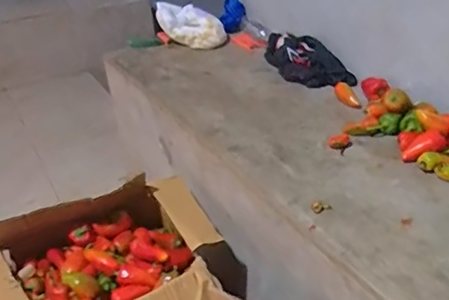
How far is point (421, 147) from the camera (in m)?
0.90
